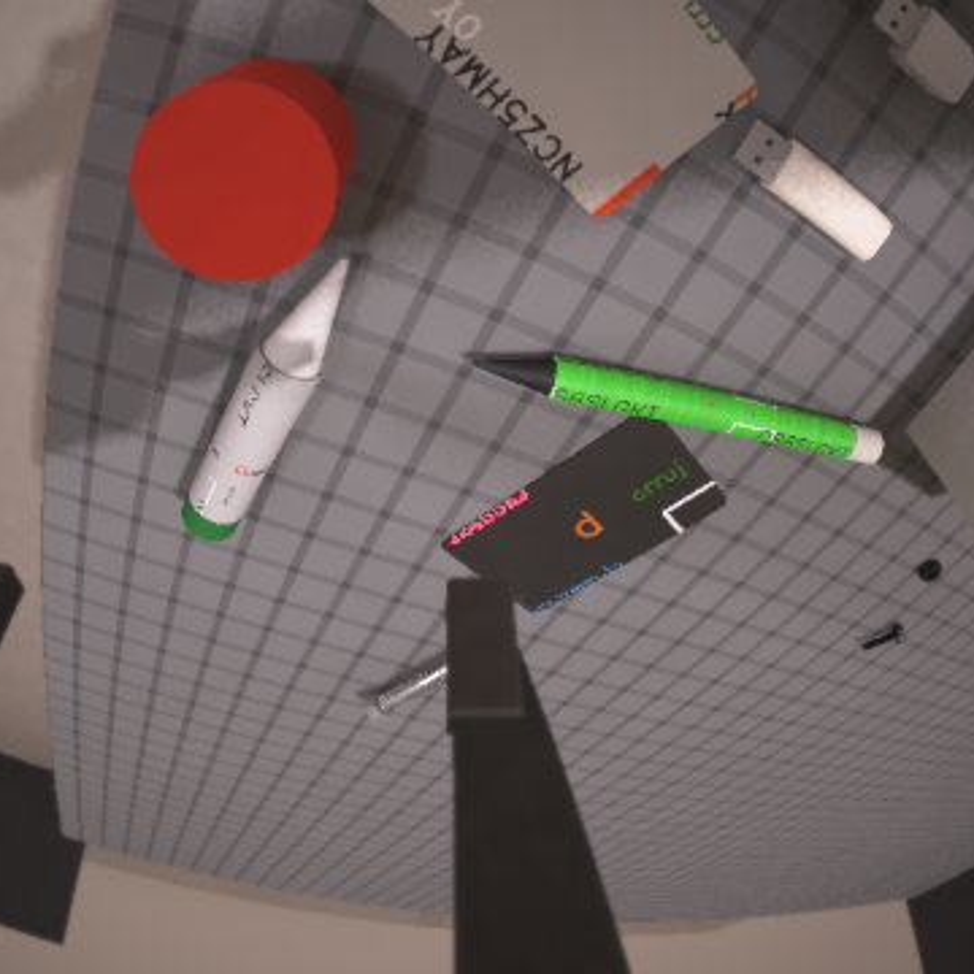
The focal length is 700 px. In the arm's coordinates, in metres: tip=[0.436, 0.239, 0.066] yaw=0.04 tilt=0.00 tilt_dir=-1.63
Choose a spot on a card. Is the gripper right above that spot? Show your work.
Card: at (588, 79)
Where the gripper would land: (298, 316)
Gap right in the image ≈ 0.068 m
Gap up in the image ≈ 0.056 m
Image right, in the arm's axes = (cos(yaw), sin(yaw)) = (cos(0.04), sin(0.04)) = (0.999, 0.040)
Image up, in the arm's axes = (-sin(yaw), cos(yaw)) = (-0.040, 0.999)
Move = gap right × image right + gap up × image up = 0.068 × (0.999, 0.040) + 0.056 × (-0.040, 0.999) = (0.066, 0.059) m
New position = tip + move = (0.436, 0.239) + (0.066, 0.059) = (0.502, 0.298) m
Distance to move = √(0.066² + 0.059²) = 0.089 m
Lined up (within 0.02 m)? 0.089 ≥ 0.02, so no
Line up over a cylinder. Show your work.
Cylinder: at (244, 169)
Where the gripper would land: (298, 316)
Gap right in the image ≈ -0.003 m
Gap up in the image ≈ 0.043 m
Image right, in the arm's axes = (cos(yaw), sin(yaw)) = (cos(0.04), sin(0.04)) = (0.999, 0.040)
Image up, in the arm's axes = (-sin(yaw), cos(yaw)) = (-0.040, 0.999)
Move = gap right × image right + gap up × image up = -0.003 × (0.999, 0.040) + 0.043 × (-0.040, 0.999) = (-0.005, 0.043) m
New position = tip + move = (0.436, 0.239) + (-0.005, 0.043) = (0.431, 0.282) m
Distance to move = √((-0.005)² + 0.043²) = 0.043 m
Lined up to begin with (within 0.02 m)? 0.043 ≥ 0.02, so no
